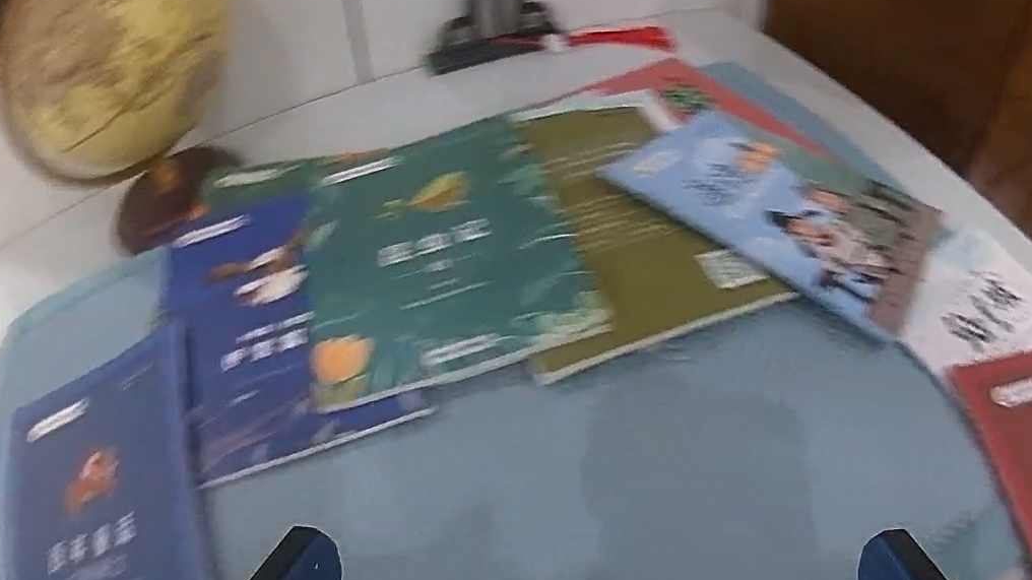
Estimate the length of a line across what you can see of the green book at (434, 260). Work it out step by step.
True span: about 16.5 cm
Edge pixels: (312, 302), (563, 218)
Apparent span = sqrt((563 - 312)^2 + (302 - 218)^2) = 265 px
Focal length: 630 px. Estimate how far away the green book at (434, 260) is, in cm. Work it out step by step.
Depth = focal length * true span / apparent span = 630 * 16.5 / 265 = 39.2 cm
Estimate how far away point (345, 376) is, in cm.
32.7
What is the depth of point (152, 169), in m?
0.430
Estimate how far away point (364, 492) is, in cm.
29.8
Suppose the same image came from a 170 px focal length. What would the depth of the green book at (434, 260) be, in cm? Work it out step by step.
Depth = focal length * true span / apparent span = 170 * 16.5 / 265 = 10.6 cm
